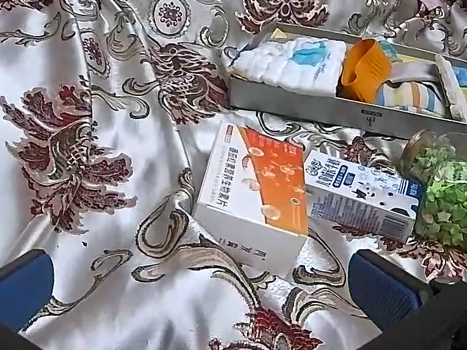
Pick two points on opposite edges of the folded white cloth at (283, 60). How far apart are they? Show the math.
Physical size ≈ 11.7 cm
Edge pixels: (241, 52), (341, 71)
Size in the image = √((341 - 241)² + (71 - 52)²) = 102 px
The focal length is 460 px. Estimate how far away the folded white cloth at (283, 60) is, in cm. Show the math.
Depth = focal length × physical size / size in the image = 460 × 11.7 / 102 = 52.8 cm
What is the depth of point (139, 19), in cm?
63.9
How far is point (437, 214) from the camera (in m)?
0.356
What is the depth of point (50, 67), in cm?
40.3
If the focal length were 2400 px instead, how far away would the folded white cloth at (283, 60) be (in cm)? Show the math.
Depth = focal length × physical size / size in the image = 2400 × 11.7 / 102 = 275.3 cm
